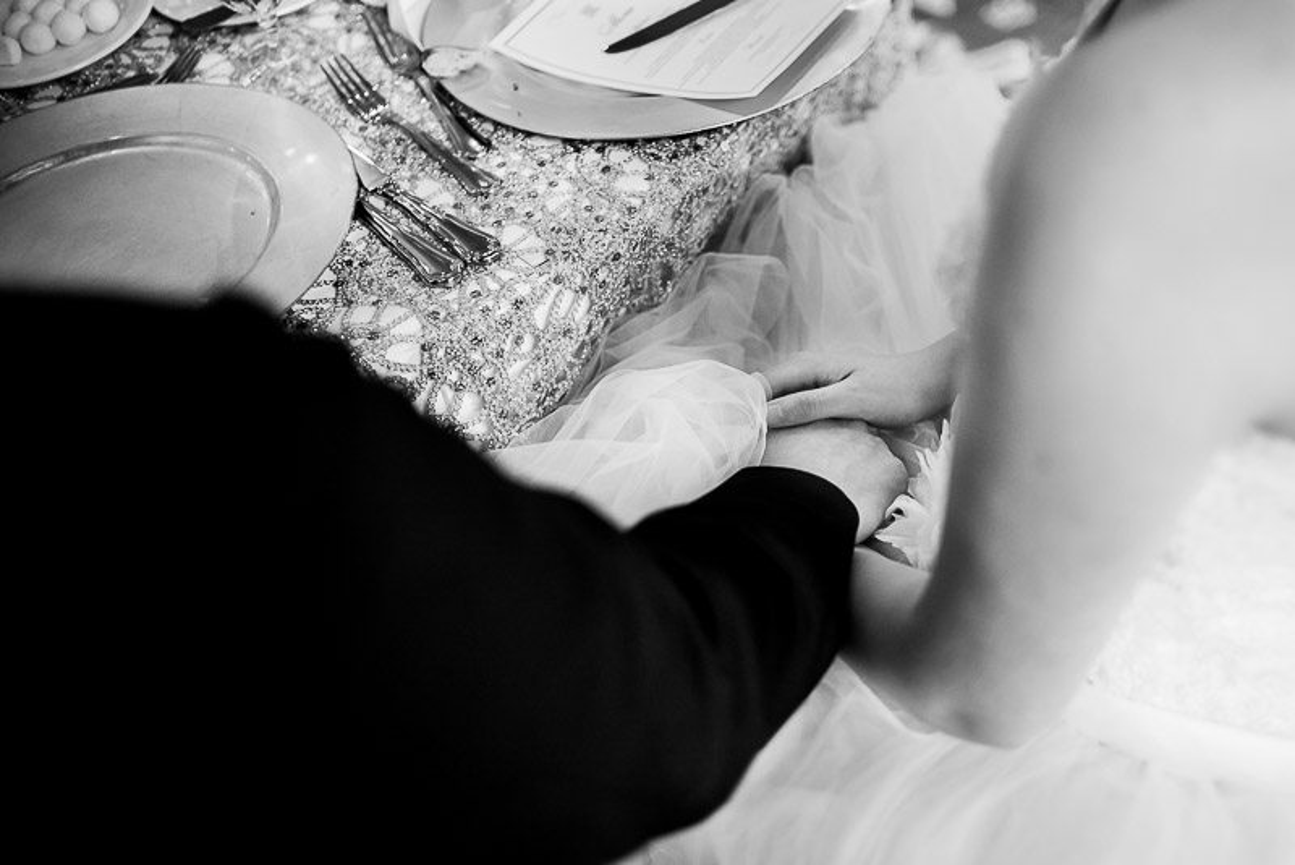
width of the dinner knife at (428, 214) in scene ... 2.1 cm
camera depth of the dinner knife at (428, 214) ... 114.4 cm
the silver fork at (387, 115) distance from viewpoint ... 121.1 cm
